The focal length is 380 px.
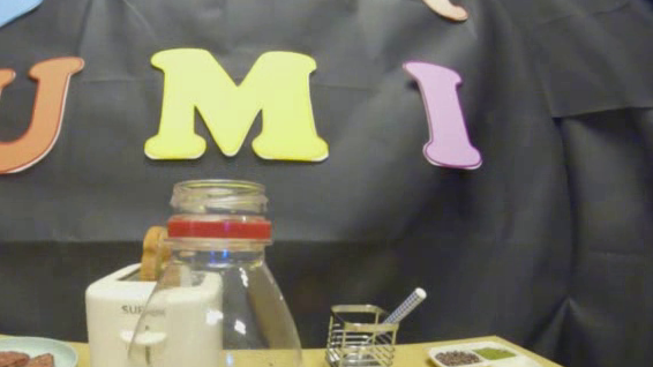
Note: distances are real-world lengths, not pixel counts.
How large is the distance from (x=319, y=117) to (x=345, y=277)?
35.9 cm

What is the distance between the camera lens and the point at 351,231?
70.7 centimetres

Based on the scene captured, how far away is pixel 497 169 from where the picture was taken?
2.823 ft

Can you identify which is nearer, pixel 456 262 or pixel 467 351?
pixel 467 351

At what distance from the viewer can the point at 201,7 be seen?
0.772 m

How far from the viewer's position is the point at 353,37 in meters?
0.850

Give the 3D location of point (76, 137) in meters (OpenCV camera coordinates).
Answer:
(-0.457, -0.129, 0.611)

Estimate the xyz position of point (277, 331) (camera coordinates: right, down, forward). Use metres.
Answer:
(-0.012, 0.045, 0.094)

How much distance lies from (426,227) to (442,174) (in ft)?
0.457

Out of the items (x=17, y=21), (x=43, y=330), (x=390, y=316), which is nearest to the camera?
(x=390, y=316)

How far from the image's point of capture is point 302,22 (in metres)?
0.827

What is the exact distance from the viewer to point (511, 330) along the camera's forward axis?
79.0cm

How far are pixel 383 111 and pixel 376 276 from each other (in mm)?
388

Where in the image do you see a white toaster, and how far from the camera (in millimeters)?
(115, 347), 250 millimeters

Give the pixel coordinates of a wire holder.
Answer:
(360,347)

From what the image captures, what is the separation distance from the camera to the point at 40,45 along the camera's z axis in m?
0.646

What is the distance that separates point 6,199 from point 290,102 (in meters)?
0.601

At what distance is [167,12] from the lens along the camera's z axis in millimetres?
746

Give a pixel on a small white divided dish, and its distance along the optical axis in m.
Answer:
(486, 365), 0.458 m

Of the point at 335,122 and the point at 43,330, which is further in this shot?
the point at 335,122
